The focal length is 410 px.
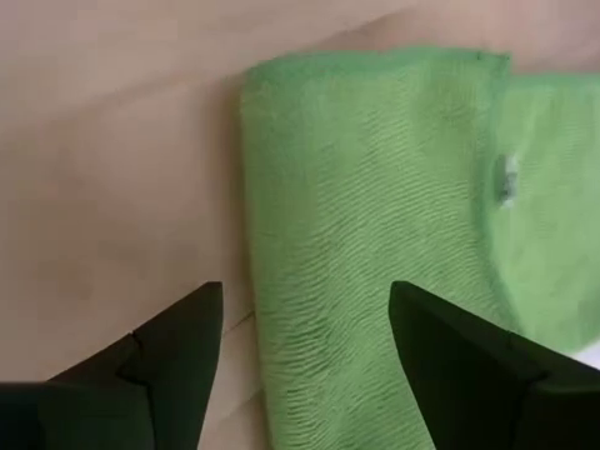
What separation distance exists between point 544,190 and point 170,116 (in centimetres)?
18.7

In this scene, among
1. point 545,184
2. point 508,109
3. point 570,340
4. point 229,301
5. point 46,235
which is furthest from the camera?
point 570,340

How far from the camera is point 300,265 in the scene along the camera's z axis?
11.9cm

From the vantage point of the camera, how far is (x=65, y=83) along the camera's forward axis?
0.09 meters

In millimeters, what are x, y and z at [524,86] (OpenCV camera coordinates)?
(99, -61, 186)

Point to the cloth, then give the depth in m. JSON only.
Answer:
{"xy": [365, 225], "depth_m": 0.136}

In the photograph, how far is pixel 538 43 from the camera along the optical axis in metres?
0.19

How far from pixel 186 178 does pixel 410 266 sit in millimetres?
89

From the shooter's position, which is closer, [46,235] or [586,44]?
[46,235]

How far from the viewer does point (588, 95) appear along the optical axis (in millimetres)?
216

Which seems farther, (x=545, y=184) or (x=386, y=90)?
(x=545, y=184)

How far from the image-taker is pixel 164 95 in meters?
0.10

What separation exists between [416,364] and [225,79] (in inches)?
3.34

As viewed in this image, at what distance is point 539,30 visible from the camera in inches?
7.47

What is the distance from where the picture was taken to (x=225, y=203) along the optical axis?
110mm

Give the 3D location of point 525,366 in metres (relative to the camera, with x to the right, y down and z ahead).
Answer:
(0.035, 0.022, 0.065)

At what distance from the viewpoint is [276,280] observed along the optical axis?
0.380ft

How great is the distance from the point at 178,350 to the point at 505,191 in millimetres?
164
